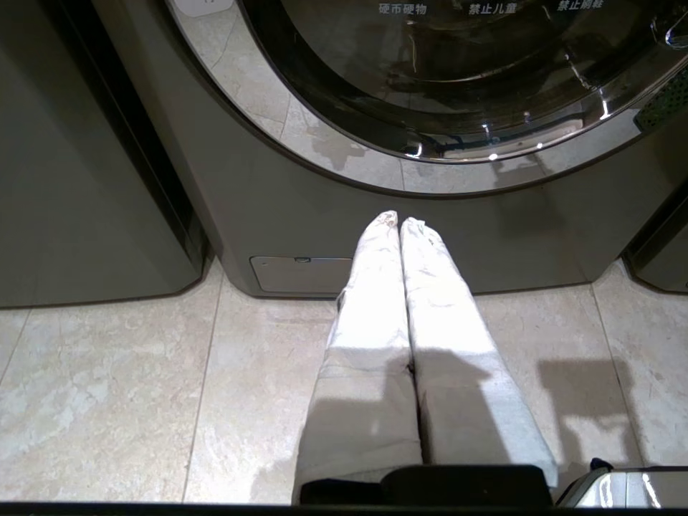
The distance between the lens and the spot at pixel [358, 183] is 0.526 m.
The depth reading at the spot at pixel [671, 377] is 0.711 m.
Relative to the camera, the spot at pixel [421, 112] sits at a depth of 0.472 m.
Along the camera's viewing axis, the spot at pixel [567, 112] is 0.459 m out.
